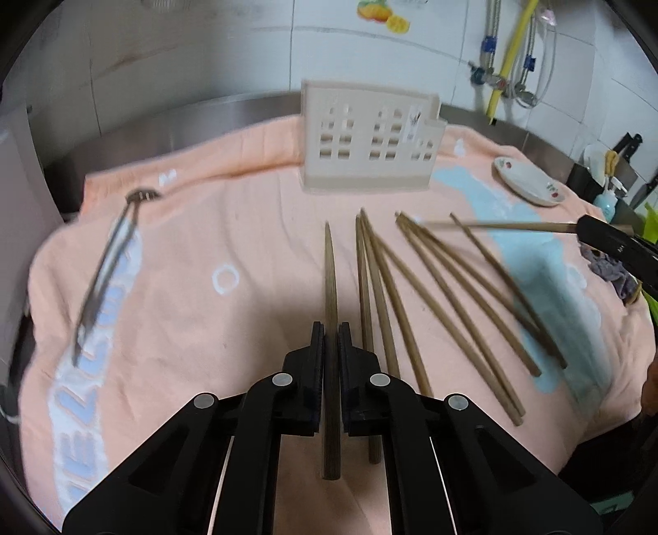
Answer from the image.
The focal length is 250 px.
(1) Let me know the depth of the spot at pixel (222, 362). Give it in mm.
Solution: Its depth is about 154 mm.
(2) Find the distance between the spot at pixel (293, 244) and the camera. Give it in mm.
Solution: Its depth is about 241 mm.
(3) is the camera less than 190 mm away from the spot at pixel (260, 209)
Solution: No.
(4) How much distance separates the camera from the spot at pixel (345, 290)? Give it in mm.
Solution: Its depth is about 207 mm.
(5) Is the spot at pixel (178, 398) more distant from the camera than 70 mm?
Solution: Yes.
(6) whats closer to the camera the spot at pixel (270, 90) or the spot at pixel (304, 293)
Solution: That would be the spot at pixel (304, 293).
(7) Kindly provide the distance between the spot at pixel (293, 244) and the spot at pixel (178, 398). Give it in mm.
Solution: It's about 169 mm.
